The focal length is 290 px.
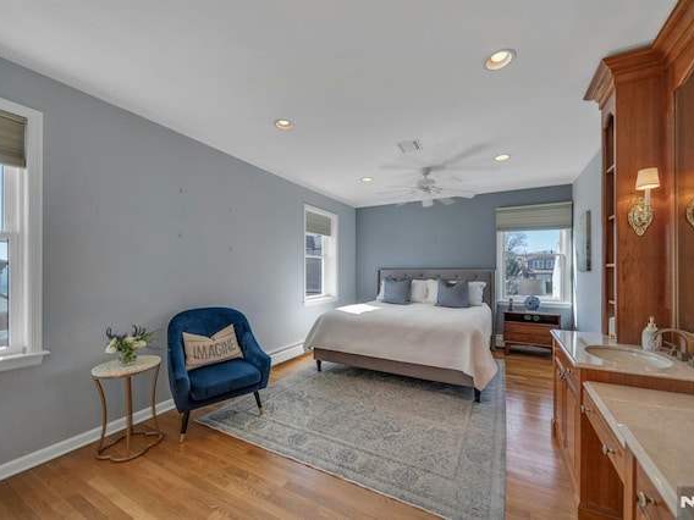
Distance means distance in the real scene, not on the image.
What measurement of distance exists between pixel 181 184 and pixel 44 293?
136cm

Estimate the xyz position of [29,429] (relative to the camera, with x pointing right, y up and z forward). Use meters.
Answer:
(-2.10, -1.13, 2.07)

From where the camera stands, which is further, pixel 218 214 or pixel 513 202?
pixel 513 202

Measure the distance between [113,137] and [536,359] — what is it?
547cm

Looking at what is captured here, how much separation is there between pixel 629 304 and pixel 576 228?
280 cm

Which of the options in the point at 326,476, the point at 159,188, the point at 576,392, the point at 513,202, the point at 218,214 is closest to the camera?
the point at 576,392

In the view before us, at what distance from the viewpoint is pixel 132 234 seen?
2.59 meters

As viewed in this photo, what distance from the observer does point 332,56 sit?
1.82m

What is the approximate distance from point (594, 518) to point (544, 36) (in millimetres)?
2610

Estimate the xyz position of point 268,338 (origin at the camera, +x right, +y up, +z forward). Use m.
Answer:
(-1.03, -1.05, 3.91)

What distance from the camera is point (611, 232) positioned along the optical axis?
2052mm

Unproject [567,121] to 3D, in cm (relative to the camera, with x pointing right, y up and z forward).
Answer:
(200, 125, 248)

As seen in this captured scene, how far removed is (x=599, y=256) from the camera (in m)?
3.22

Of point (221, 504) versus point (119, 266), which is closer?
point (221, 504)

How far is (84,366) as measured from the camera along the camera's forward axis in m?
2.32

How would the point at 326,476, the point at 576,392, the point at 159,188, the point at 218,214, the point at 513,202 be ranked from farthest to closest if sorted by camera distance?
1. the point at 513,202
2. the point at 218,214
3. the point at 159,188
4. the point at 326,476
5. the point at 576,392

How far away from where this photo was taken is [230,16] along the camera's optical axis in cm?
156

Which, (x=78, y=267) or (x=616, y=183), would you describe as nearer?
(x=616, y=183)

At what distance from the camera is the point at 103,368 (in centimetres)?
218

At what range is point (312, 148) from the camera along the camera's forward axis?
3.28 m

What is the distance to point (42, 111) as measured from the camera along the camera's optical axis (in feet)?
7.03

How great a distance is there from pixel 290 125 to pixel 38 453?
10.1 feet

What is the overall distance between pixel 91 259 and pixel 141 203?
0.60 m
